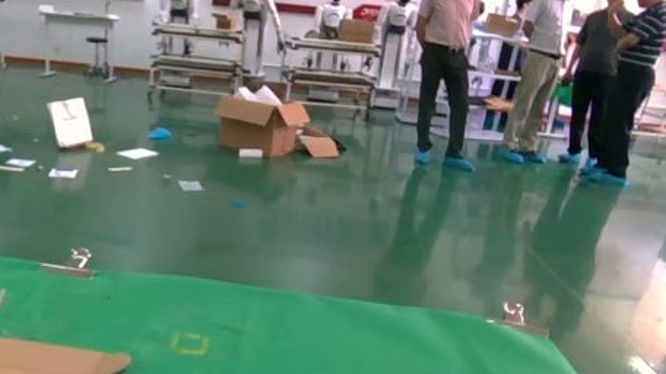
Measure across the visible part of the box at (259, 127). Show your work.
Physical size ≈ 57.1 cm
Opposite edges: (221, 124), (295, 131)
Size in pixels = √((295 − 221)² + (131 − 124)²) = 74 px
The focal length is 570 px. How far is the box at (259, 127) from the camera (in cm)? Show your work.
Distance from the camera = focal length × physical size / size in pixels = 570 × 57.1 / 74 = 439.8 cm
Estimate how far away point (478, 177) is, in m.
4.352
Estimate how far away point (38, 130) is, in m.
4.502
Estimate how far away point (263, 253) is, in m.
2.815
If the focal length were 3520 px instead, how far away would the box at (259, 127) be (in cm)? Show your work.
Distance from the camera = focal length × physical size / size in pixels = 3520 × 57.1 / 74 = 2716.1 cm
